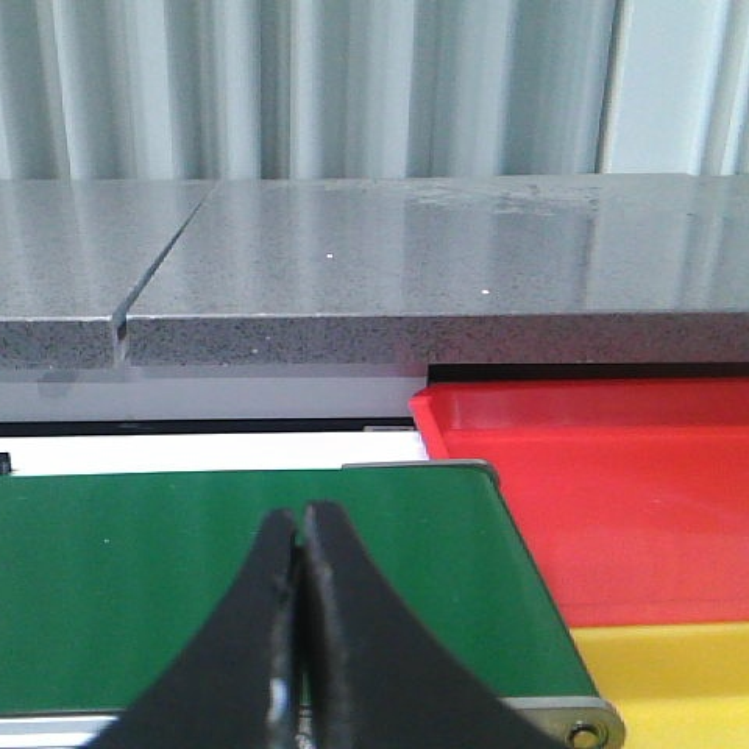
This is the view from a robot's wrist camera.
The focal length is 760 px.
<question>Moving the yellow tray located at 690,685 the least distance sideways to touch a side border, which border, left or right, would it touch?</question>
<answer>right</answer>
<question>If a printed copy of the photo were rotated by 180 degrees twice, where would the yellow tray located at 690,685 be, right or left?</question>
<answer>right</answer>
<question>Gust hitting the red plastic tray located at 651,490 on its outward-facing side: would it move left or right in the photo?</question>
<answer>left</answer>
